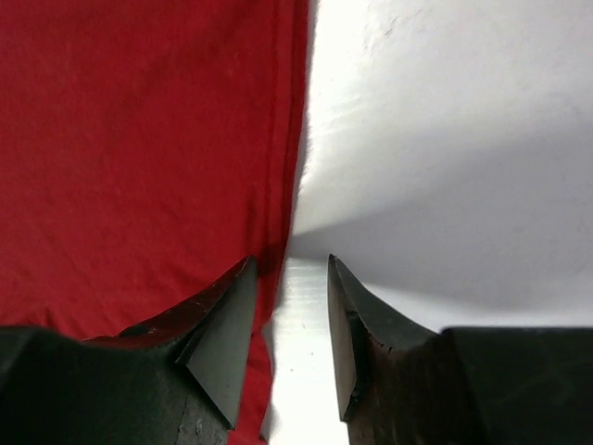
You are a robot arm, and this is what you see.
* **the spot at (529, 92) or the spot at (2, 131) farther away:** The spot at (2, 131).
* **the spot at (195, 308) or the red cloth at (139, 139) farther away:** The red cloth at (139, 139).
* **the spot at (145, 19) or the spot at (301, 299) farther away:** The spot at (301, 299).
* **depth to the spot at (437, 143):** 11.7 cm.
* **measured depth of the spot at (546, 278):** 12.5 cm.
